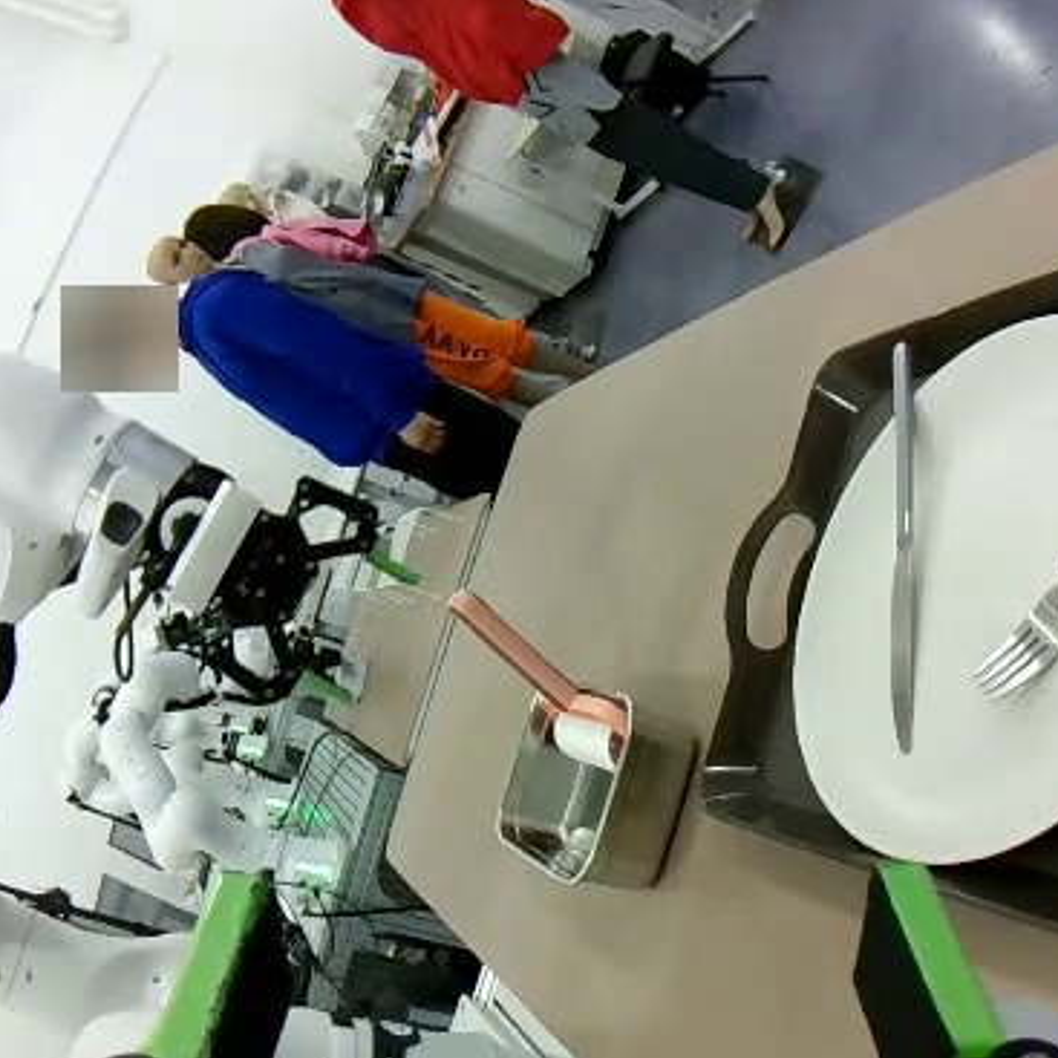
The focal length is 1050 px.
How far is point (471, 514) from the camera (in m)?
2.259
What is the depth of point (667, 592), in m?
0.783
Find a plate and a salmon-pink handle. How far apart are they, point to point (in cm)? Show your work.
Plate: pixel (1030, 422), depth ≈ 45.3 cm
Salmon-pink handle: pixel (465, 603), depth ≈ 68.7 cm
Gap in the image plane ≈ 29.9 cm
Depth gap = 68.7 - 45.3 = 23.4 cm
Straight-line distance = sqrt(gap in the image plane^2 + depth gap^2) = sqrt(29.9^2 + 23.4^2) = 38.0 cm
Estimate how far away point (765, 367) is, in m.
0.758
